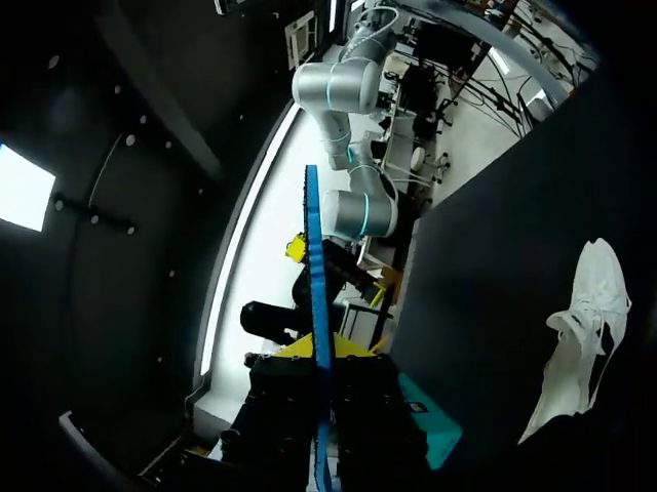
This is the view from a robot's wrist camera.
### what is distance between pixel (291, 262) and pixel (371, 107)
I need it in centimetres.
about 300 cm

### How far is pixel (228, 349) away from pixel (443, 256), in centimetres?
about 356 cm

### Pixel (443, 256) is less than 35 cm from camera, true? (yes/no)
no

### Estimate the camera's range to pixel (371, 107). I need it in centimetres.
about 37 cm

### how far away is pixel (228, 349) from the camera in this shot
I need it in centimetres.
about 309 cm

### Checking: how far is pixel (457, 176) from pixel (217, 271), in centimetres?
about 339 cm

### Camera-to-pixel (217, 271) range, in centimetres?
about 289 cm

